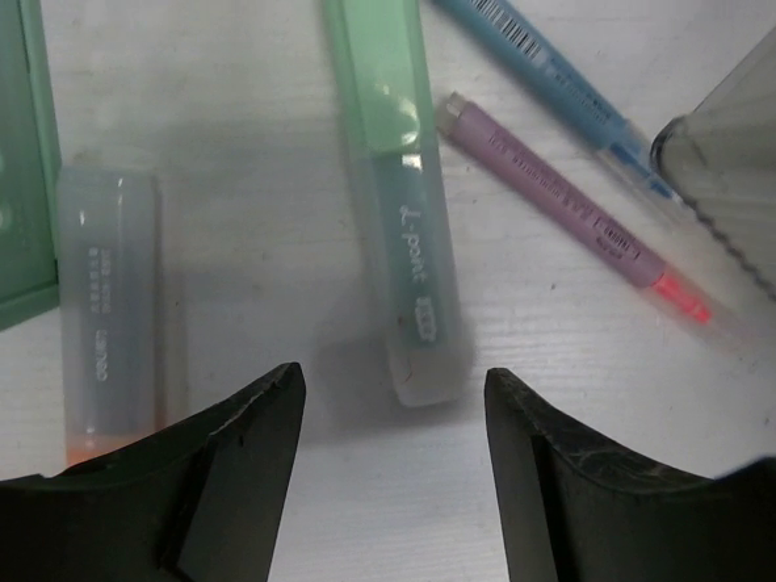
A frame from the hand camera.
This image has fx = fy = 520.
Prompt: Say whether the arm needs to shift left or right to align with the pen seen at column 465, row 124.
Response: right

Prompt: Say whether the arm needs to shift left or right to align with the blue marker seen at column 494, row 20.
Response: right

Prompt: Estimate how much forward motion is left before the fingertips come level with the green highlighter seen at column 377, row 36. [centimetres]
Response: 6.0 cm

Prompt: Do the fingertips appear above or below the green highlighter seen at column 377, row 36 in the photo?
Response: below

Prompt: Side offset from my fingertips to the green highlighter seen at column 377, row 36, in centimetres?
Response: 0.4 cm left

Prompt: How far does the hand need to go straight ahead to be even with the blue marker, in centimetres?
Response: 6.7 cm

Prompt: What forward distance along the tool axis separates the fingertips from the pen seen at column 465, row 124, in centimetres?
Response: 5.1 cm

